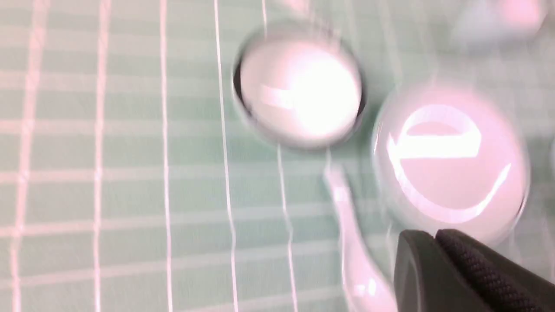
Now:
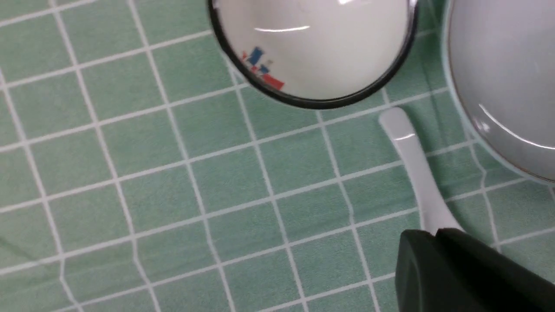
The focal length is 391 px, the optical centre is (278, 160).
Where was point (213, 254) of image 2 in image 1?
[167, 256]
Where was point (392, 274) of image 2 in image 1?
[313, 299]
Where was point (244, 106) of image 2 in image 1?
[224, 135]
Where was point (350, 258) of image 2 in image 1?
[283, 279]
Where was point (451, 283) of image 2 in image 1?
on the gripper
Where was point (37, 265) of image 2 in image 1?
out of view
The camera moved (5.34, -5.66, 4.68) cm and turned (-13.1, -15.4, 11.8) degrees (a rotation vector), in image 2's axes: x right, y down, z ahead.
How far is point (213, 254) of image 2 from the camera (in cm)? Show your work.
Match in image 1: (167, 256)
Lens distortion: small
With the camera's turn undone = (167, 256) rotated by (13.1, 15.4, -11.8) degrees = (288, 172)
Disparity in y = 172 - 254 = -82 px
Pixels from centre = 172 - 160 = 12 px
Depth = (focal length · move down - pixels from centre · move ahead) / disparity = (391 · (-5.66) - 12 · 4.68) / (-82) = (-2213.06 - 56.16) / (-82) = -2269.22 / (-82) = 27.7 cm
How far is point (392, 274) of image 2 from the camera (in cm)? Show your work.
Match in image 1: (313, 299)
Lens distortion: small
With the camera's turn undone = (313, 299) rotated by (13.1, 15.4, -11.8) degrees = (439, 189)
Disparity in y = 189 - 274 = -85 px
Pixels from centre = 189 - 160 = 29 px
Depth = (focal length · move down - pixels from centre · move ahead) / disparity = (391 · (-5.66) - 29 · 4.68) / (-85) = (-2213.06 - 135.72) / (-85) = -2348.78 / (-85) = 27.6 cm
